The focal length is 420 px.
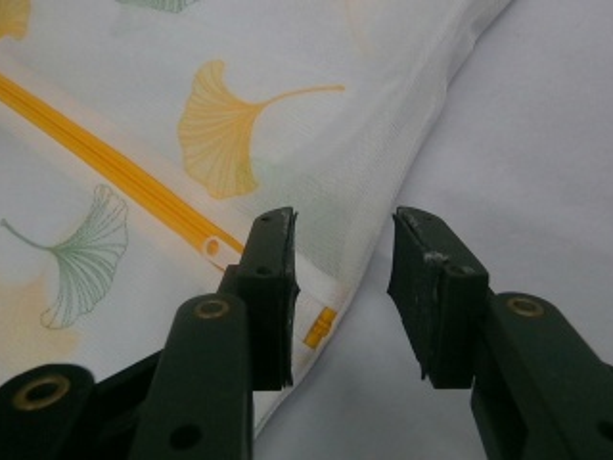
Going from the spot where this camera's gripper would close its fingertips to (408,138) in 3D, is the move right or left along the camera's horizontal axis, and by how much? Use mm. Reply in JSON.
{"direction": "right", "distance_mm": 22}

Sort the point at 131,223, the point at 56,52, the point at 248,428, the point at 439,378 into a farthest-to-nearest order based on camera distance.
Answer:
the point at 56,52, the point at 131,223, the point at 439,378, the point at 248,428

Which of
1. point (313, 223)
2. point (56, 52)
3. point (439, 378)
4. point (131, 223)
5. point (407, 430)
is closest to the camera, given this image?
point (439, 378)

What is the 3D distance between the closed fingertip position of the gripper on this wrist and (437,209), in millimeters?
39

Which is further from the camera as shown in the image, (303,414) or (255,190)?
(255,190)

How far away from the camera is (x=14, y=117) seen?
195mm

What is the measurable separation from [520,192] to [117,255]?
0.14 metres

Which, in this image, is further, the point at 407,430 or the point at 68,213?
the point at 68,213

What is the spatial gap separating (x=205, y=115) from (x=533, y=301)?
0.451 ft

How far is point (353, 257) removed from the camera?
12.4 centimetres

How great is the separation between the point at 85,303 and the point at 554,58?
188 millimetres

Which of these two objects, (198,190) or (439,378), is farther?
(198,190)

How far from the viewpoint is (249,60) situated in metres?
0.17

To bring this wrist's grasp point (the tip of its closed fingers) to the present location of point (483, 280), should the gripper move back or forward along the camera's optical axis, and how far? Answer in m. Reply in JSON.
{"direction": "back", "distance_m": 0.042}

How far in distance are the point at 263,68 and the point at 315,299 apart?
0.10 metres

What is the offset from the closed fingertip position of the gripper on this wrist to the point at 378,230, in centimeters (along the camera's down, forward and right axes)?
(-0.6, 1.1, 0.8)

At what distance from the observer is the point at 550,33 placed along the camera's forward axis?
140 millimetres

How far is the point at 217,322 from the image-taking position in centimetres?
6.7

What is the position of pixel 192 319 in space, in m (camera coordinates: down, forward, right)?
(0.015, 0.068, -0.018)

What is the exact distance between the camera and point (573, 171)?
0.12 metres

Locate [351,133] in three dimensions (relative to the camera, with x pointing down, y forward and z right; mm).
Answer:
(-34, 148, 16)

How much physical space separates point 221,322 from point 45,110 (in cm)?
17.7

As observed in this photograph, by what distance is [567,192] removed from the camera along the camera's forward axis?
0.407ft

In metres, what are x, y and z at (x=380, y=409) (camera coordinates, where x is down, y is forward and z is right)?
(0.053, 0.121, 0.022)

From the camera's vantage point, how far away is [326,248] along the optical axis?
128 millimetres

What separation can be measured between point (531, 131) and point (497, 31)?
41 mm

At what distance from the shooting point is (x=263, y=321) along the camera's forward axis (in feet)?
0.25
